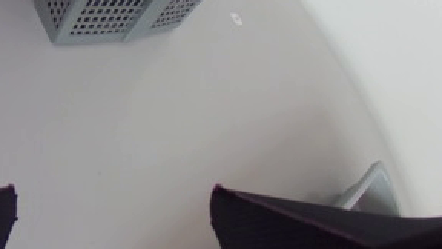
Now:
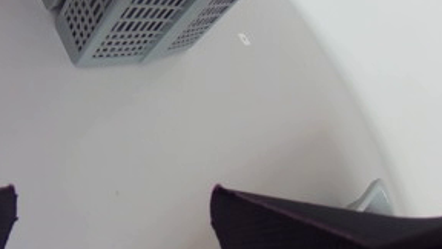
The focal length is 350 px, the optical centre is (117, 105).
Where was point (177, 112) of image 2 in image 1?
[162, 91]
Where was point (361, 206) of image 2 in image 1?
[361, 189]
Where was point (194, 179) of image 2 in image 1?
[182, 166]
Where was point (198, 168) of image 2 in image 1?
[185, 148]
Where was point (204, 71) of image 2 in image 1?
[192, 50]
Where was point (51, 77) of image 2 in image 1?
[29, 56]
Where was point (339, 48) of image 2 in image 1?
[336, 30]
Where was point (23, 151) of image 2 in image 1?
out of view
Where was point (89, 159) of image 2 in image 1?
[67, 138]
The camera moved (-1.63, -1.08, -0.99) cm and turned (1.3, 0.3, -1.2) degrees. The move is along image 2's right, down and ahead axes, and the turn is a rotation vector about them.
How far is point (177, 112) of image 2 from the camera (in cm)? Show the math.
Same point in image 1: (162, 91)
Lens distortion: small
Without the rotation = (162, 91) rotated by (-1.3, -0.3, 1.2) degrees = (160, 100)
Parallax in x = 160 − 177 = -17 px
Pixels from centre = 160 − 117 = 43 px
Depth = (focal length × move right − pixels from centre × move ahead) ÷ parallax = (350 × (-1.63) − 43 × (-0.99)) ÷ (-17) = (-570.5 − (-42.57)) ÷ (-17) = -527.93 ÷ (-17) = 31.1 cm
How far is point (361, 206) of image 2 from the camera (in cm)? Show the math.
Same point in image 1: (361, 189)
Lens distortion: too large to triangulate
Depth ≈ 28.9 cm
